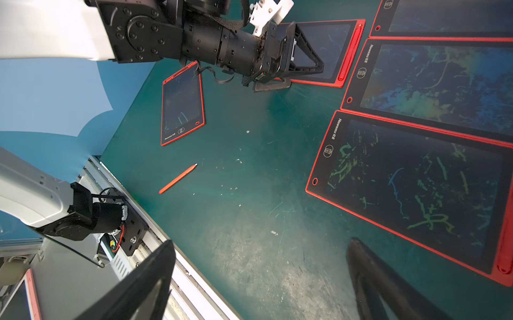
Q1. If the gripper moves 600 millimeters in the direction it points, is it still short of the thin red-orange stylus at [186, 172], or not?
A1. Nope.

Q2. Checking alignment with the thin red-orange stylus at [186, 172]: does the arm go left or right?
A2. Left.

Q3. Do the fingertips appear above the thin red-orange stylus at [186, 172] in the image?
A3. Nope.

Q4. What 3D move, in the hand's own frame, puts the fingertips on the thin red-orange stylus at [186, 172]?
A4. 171 millimeters left, 141 millimeters down, 291 millimeters forward.

